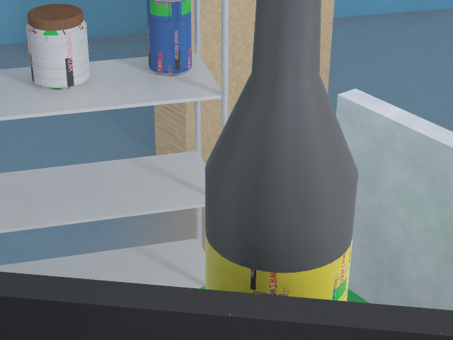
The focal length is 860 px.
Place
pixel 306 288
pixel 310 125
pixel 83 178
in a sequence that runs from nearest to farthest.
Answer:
pixel 310 125 → pixel 306 288 → pixel 83 178

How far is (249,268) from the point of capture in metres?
0.416

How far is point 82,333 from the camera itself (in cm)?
28.4

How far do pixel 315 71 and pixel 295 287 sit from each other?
0.344 feet

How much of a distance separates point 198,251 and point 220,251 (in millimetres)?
1109

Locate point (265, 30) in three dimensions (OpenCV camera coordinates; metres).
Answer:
(0.017, -0.062, 0.383)

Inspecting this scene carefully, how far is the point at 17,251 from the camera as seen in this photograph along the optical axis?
85.39 inches

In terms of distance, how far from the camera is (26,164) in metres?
2.568

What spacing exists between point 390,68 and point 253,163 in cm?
294.9

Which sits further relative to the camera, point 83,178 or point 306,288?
point 83,178

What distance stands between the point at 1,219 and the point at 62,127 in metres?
1.540

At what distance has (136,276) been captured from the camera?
4.796 feet

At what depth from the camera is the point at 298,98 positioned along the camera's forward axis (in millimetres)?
392

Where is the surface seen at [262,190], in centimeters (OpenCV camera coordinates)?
(1.7, 1.0, 39.7)

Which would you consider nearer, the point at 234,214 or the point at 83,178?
the point at 234,214

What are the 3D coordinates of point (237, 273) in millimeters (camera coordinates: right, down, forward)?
(5, 50, 421)

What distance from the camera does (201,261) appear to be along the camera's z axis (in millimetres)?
1502

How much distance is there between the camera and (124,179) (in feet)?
4.560

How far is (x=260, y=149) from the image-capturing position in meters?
0.396

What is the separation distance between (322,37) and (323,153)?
2.289m

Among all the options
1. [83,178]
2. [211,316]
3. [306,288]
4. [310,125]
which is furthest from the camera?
[83,178]

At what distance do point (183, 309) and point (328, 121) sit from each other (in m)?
0.155
